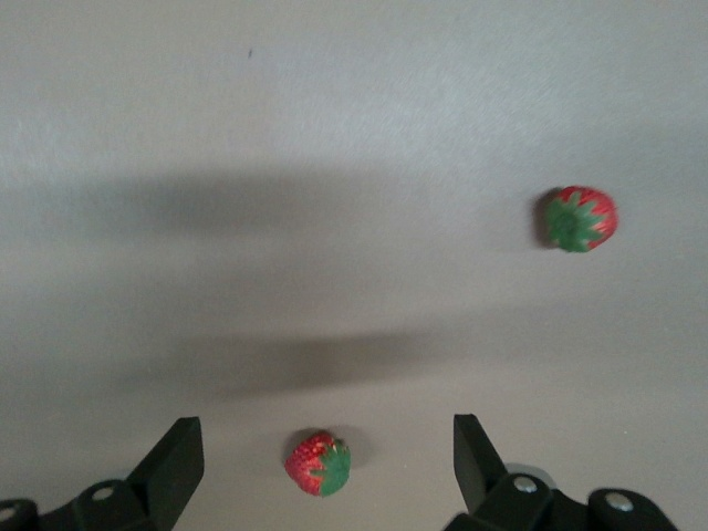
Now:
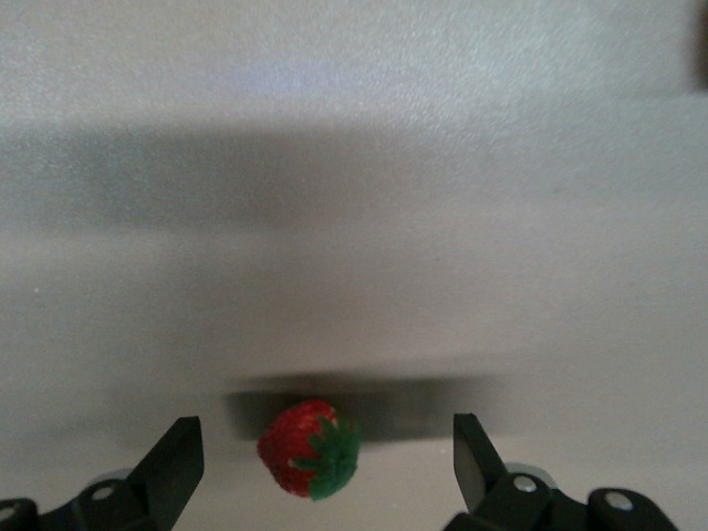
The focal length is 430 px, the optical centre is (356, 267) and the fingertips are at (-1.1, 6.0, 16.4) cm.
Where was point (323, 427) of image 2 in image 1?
[328, 451]
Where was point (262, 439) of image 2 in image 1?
[291, 460]
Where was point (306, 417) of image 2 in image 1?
[317, 445]
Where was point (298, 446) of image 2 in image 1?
[311, 463]
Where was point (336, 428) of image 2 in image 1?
[337, 452]
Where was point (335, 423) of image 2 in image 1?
[336, 448]
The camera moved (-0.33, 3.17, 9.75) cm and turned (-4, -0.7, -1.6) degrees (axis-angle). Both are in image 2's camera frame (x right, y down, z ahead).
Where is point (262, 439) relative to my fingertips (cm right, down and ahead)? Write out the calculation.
Same point in image 1: (291, 460)
Lens distortion: small
Without the rotation = (291, 460) rotated by (4, 0.7, 1.6) degrees = (293, 423)
Parallax in x = 293 - 262 = 31 px
Pixels from centre = 293 - 356 = -63 px
Depth = (focal length · move right - pixels from centre · move ahead) / parallax = (430 · (-0.33) - (-63) · 9.75) / 31 = (-141.9 - (-614.25)) / 31 = 472.35 / 31 = 15.2 cm
Right of the camera = (x - centre x) · depth / focal length = (262 - 356) · 15.2 / 430 = -3.3 cm
Down from the camera = (y - centre y) · depth / focal length = (439 - 267) · 15.2 / 430 = 6.1 cm
Offset = (right, down, depth) - fingertips = (-3.3, 6.1, 15.2) - (-1.1, 6.0, 16.4) = (-2.2, 0.1, -1.2) cm
Between the fingers? maybe
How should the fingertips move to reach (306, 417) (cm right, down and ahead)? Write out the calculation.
Same point in image 1: (317, 445)
Lens distortion: small, but the point shifts too little to triangulate reliably
Depth ≈ 14.5 cm
Right of the camera = (x - centre x) · depth / focal length = (306 - 356) · 14.5 / 430 = -1.7 cm
Down from the camera = (y - centre y) · depth / focal length = (417 - 267) · 14.5 / 430 = 5.1 cm
Offset = (right, down, depth) - fingertips = (-1.7, 5.1, 14.5) - (-1.1, 6.0, 16.4) = (-0.6, -0.9, -1.9) cm
Between the fingers? maybe
